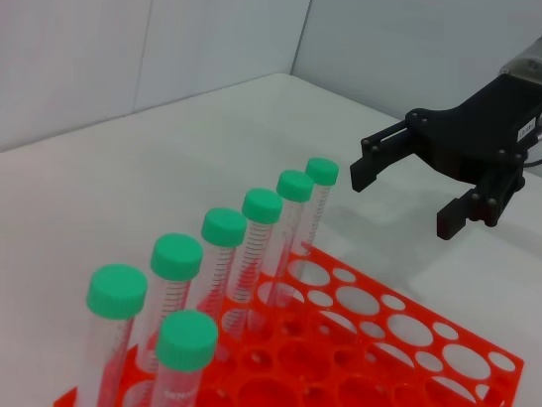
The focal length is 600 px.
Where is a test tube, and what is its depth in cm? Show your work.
Location: (188, 338)
Opposite edges: (157, 357), (209, 362)
Span in the image = √((209 − 157)² + (362 − 357)²) = 52 px
Actual span ≈ 1.7 cm
Distance from the camera = focal length × actual span ÷ span in the image = 600 × 1.7 ÷ 52 = 19.6 cm
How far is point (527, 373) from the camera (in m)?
0.44
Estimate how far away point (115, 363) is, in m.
0.23
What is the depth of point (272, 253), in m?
0.35
